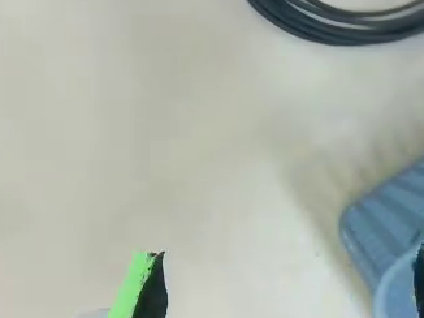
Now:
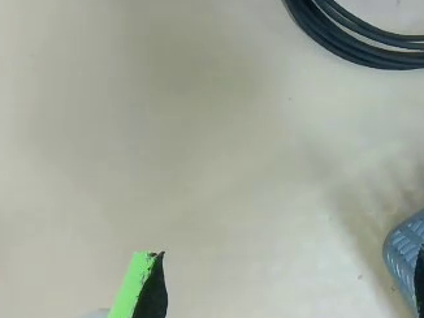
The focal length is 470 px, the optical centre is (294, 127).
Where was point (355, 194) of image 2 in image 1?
[308, 171]
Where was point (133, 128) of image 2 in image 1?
[88, 110]
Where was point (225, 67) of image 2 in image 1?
[176, 47]
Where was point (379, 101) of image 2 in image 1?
[330, 77]
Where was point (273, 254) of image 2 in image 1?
[228, 232]
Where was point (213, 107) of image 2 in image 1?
[165, 87]
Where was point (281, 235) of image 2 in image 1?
[235, 212]
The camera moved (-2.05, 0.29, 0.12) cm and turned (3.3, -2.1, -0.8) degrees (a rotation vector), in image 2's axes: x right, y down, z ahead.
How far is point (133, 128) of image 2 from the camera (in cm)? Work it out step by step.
Match in image 1: (88, 110)
Lens distortion: too large to triangulate
Depth ≈ 29.2 cm
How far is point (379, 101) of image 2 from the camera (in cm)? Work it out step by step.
Match in image 1: (330, 77)
Lens distortion: small
With the camera's turn undone = (330, 77) rotated by (-3.3, 2.1, 0.8) degrees = (348, 105)
Disparity in x = 348 - 379 = -31 px
Pixels from centre = 348 - 294 = 54 px
Depth = (focal length × move right - pixels from centre × move ahead) / disparity = (470 × (-2.05) - 54 × 0.12) / (-31) = (-963.5 - 6.48) / (-31) = -969.98 / (-31) = 31.3 cm
